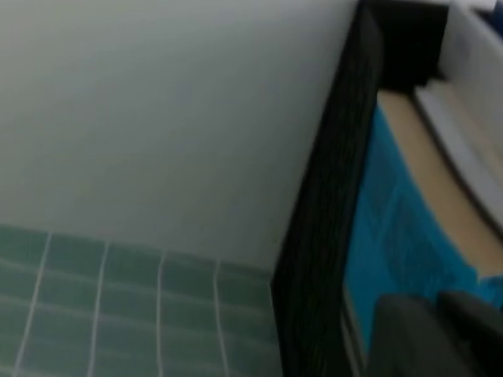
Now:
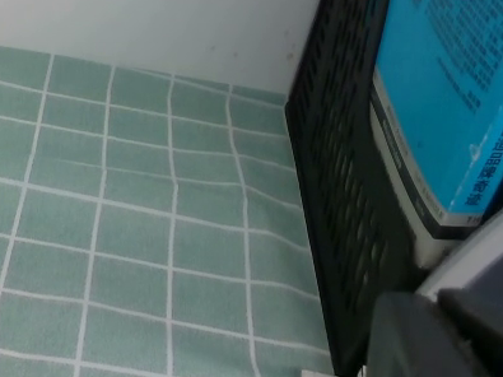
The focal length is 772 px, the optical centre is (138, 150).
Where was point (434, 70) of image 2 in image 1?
hidden
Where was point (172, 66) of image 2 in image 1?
[163, 243]
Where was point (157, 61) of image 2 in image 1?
[148, 238]
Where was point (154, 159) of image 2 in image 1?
[142, 340]
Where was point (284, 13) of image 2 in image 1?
[267, 200]
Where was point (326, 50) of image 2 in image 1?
[304, 242]
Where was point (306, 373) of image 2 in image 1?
out of view
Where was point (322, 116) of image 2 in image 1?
[300, 306]
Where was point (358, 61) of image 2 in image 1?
[329, 266]
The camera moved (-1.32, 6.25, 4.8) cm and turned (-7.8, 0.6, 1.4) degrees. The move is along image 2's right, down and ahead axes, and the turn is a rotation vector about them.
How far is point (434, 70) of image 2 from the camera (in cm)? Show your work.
Match in image 1: hidden, so can't triangulate
Depth by eye ≈ 39.0 cm
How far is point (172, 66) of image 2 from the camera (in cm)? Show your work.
Match in image 1: (163, 243)
Lens distortion: small
Without the rotation = (163, 243) rotated by (7.8, -0.6, -1.4) degrees = (156, 137)
Shift in y = 137 - 66 = 71 px
Pixels from centre = 137 - 150 = -13 px
Depth = (focal length × move down - pixels from centre × move ahead) / shift = (772 × 6.25 - (-13) × 4.8) / 71 = (4825 - (-62.4)) / 71 = 4887.4 / 71 = 68.8 cm
